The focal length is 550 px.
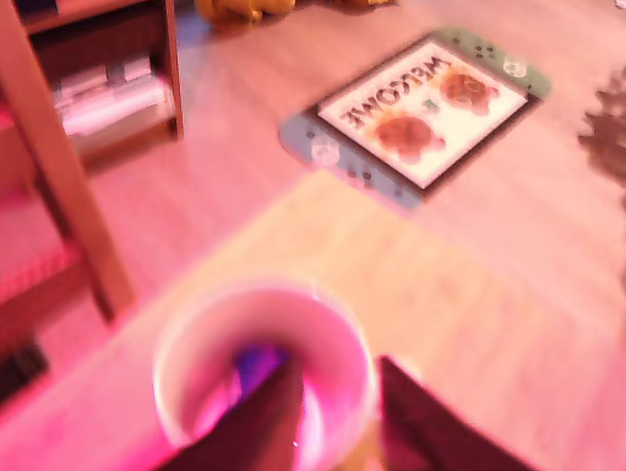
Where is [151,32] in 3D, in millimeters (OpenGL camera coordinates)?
(-341, 427, -1186)

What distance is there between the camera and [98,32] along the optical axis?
1096mm

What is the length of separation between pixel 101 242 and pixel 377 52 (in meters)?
1.464

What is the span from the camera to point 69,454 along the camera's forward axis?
25.1 cm

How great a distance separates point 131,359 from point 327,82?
143.5cm

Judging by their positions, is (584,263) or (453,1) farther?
(453,1)

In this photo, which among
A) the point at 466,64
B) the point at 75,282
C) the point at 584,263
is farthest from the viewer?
the point at 466,64

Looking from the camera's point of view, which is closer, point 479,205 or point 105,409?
point 105,409

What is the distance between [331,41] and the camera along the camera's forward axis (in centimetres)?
176.0

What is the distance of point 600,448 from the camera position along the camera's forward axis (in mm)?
281

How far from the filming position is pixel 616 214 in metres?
1.443

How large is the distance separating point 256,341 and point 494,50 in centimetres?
183.1

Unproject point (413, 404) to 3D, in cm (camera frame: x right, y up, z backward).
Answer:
(1.8, -3.1, -10.0)

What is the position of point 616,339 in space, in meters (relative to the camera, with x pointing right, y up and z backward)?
(0.657, -0.224, -1.194)

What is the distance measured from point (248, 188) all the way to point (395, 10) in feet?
3.258

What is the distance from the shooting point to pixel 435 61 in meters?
1.756

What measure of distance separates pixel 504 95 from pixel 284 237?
153.5 cm

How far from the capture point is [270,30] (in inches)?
69.20

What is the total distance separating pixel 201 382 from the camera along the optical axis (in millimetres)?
243

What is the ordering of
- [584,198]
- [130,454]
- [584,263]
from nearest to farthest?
[130,454]
[584,263]
[584,198]

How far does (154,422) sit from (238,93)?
136.9cm

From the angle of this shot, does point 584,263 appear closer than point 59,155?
No

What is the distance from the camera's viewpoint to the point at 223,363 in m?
0.251
